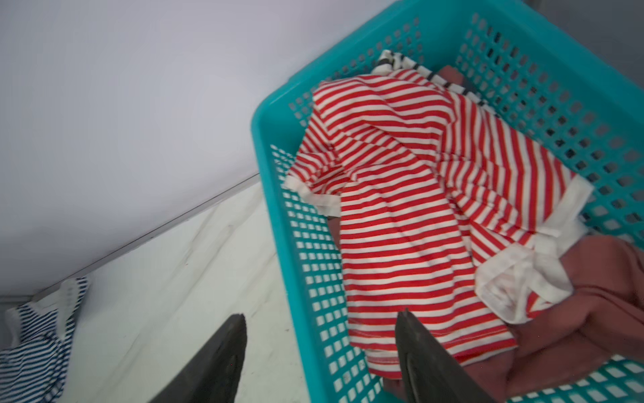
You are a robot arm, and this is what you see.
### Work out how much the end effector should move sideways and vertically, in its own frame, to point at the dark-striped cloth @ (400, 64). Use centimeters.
It's 8.2 cm to the right and 9.8 cm up in the gripper's frame.

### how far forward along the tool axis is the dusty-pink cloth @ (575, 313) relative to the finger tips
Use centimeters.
About 4.6 cm.

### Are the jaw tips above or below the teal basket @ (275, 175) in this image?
In the image, the jaw tips are below the teal basket @ (275, 175).

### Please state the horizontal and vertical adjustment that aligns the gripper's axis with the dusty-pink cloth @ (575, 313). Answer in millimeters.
In the gripper's own frame, pointing the fingers straight at the dusty-pink cloth @ (575, 313) calls for a shift of 179 mm to the right and 51 mm down.

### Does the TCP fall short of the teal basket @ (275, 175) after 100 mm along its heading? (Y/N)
Y

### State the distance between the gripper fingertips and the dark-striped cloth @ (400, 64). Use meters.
About 0.237 m from the dark-striped cloth @ (400, 64).

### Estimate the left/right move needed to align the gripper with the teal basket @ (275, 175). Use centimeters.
4.7 cm to the left or so.

